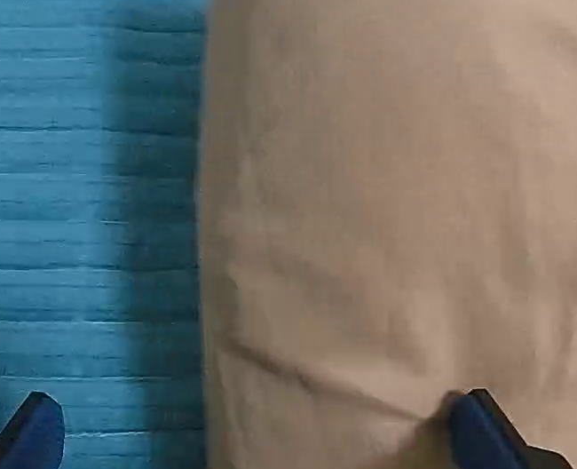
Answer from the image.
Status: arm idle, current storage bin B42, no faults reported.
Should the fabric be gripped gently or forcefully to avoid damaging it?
Gently

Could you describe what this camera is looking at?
A piece of plain tan fabric with a few soft creases covers most of the view. To its left is a blue surface with horizontal ridges, partly in shadow. Dark blue gripper tips show at the bottom, one of them touching the cloth.

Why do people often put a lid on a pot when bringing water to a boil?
A lid traps heat so the water boils faster.

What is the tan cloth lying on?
A blue ribbed surface

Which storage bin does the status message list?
Bin B42

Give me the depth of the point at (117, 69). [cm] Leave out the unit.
20.5

